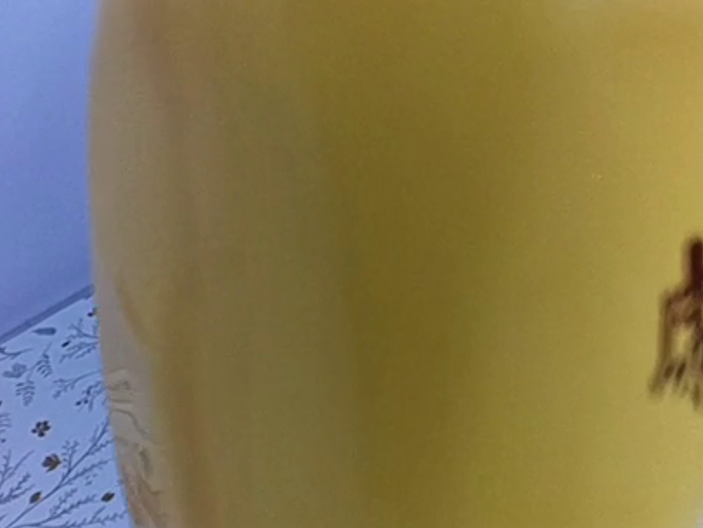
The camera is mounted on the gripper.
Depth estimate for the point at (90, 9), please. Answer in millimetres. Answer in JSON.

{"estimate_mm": 491}

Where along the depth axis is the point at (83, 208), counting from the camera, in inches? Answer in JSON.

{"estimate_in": 22.3}

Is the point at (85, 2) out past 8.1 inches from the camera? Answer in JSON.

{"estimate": true}

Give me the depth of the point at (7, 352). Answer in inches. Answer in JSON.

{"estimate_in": 19.9}

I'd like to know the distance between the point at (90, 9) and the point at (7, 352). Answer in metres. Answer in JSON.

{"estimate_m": 0.333}

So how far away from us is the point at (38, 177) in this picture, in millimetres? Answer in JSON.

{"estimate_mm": 520}

